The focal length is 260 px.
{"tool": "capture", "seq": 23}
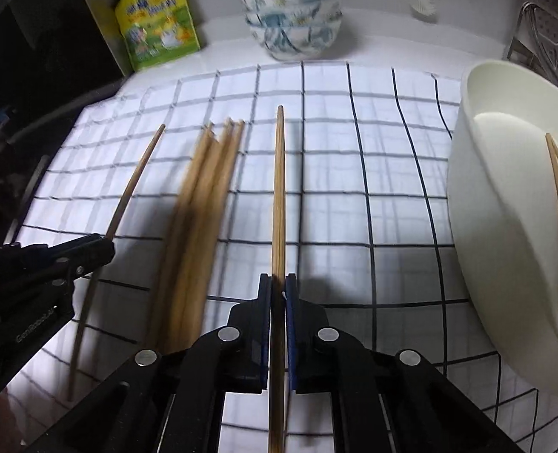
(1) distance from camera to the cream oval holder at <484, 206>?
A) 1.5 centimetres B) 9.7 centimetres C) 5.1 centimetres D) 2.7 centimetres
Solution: B
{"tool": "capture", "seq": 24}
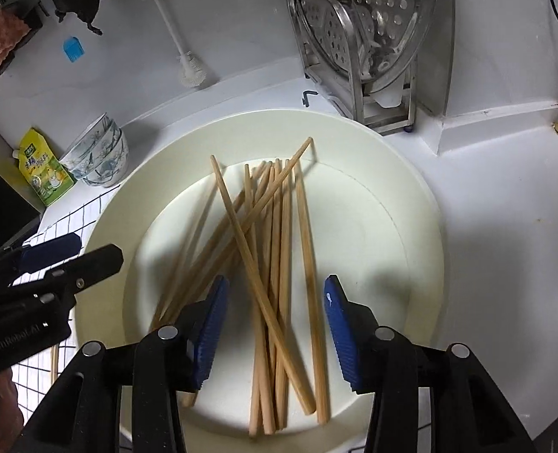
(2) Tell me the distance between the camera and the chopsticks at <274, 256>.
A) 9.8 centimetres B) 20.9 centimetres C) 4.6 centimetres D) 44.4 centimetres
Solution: B
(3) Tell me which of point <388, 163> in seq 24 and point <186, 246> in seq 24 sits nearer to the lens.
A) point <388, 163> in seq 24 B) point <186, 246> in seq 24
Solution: A
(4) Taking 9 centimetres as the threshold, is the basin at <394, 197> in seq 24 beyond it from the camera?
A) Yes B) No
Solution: A
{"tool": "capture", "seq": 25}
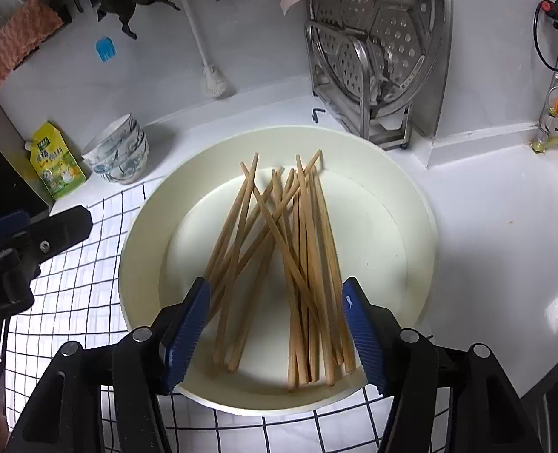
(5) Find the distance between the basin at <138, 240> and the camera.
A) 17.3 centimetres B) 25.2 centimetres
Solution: B
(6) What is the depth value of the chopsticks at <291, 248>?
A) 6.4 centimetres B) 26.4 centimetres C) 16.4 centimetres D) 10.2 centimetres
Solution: B
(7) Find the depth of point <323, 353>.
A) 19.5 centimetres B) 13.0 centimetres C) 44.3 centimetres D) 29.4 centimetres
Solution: A
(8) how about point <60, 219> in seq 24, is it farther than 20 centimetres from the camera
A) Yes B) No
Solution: A
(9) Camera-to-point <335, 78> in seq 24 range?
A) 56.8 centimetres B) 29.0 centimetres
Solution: B
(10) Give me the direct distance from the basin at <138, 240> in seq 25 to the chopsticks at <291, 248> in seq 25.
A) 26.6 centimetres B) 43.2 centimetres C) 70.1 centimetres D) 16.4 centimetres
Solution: D
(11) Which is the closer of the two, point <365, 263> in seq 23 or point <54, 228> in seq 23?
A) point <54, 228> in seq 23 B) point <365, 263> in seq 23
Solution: B
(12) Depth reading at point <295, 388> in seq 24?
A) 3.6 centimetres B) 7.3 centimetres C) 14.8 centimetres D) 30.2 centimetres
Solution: C
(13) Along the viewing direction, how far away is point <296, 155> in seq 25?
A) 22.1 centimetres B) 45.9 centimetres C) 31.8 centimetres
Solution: C
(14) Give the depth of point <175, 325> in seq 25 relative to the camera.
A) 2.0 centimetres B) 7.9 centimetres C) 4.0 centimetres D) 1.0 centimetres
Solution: B
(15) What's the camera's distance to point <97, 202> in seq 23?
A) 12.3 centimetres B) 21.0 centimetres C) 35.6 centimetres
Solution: B
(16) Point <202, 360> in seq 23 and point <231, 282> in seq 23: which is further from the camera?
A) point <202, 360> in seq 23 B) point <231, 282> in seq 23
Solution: B
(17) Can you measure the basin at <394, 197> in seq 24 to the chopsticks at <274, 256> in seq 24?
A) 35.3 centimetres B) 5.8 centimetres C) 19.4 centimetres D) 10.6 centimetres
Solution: D
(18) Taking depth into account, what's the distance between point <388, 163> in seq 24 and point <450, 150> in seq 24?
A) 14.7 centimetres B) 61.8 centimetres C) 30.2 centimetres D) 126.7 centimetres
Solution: A
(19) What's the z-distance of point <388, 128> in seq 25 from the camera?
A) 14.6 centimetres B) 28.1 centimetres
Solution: B
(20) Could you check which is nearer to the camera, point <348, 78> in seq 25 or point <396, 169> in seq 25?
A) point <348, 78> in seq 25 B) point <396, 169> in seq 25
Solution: B
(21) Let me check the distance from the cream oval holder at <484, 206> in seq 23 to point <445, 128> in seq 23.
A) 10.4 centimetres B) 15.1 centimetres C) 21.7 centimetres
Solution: B
